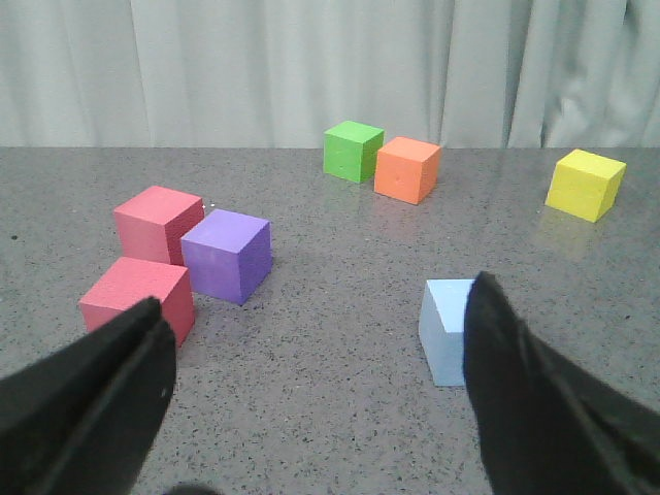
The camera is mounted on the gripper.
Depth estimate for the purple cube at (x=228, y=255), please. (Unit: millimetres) 443
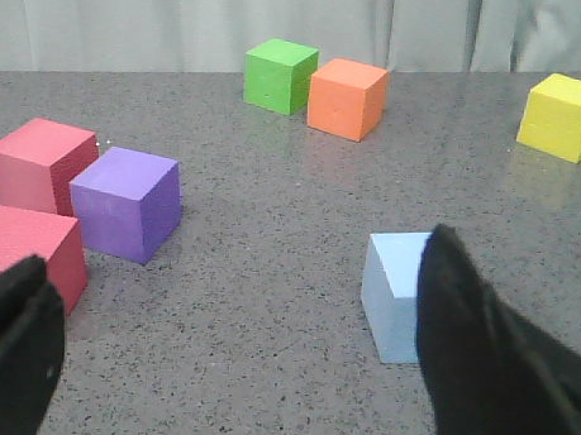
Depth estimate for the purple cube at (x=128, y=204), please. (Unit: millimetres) 439
